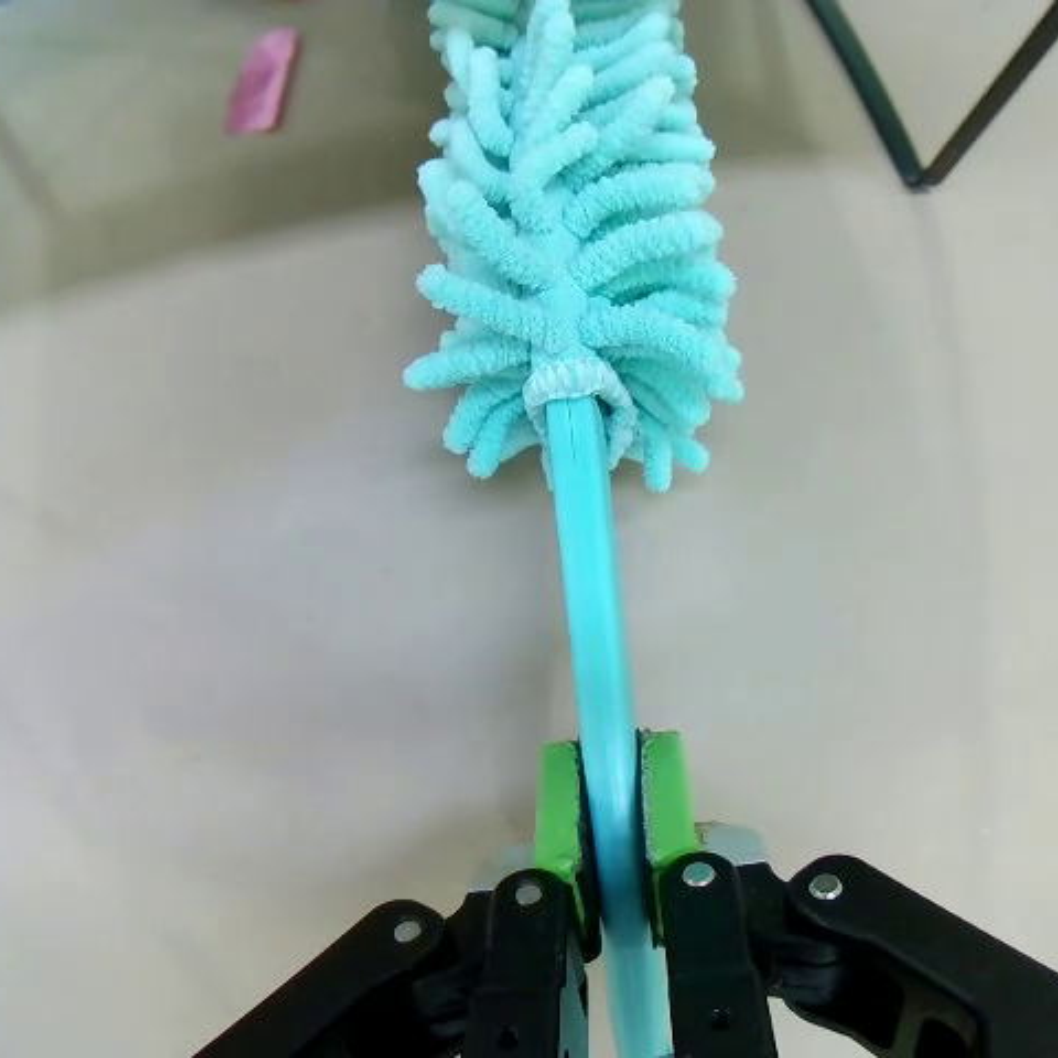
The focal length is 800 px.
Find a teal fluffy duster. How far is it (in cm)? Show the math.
Location: (583, 281)
Endpoints: (441, 245), (717, 245)
Size in the image = 717 - 441 = 276 px
Actual size: about 5.3 cm
Distance from the camera = focal length * actual size / size in the image = 800 * 5.3 / 276 = 15.4 cm
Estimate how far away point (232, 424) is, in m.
0.215
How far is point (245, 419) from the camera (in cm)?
21.5
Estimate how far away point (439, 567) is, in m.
0.212
